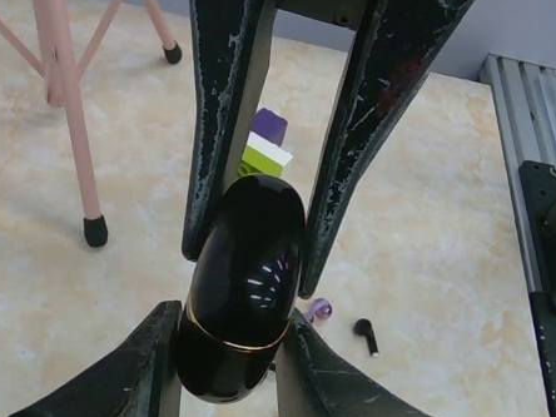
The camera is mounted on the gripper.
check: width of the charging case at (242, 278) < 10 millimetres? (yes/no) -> no
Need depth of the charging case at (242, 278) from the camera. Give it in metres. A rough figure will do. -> 0.11
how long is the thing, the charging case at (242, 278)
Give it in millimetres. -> 55
